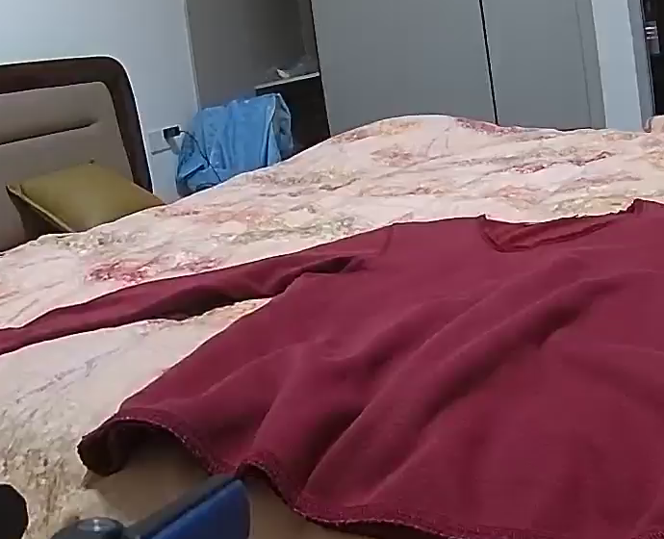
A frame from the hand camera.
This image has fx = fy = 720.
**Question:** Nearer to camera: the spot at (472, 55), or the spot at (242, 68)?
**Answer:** the spot at (472, 55)

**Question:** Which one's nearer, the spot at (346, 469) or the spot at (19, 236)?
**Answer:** the spot at (346, 469)

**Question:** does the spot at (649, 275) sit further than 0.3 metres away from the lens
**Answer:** yep

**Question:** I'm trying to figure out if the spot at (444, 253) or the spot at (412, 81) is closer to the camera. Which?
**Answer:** the spot at (444, 253)

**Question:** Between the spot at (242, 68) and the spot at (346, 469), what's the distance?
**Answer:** 3.42 metres

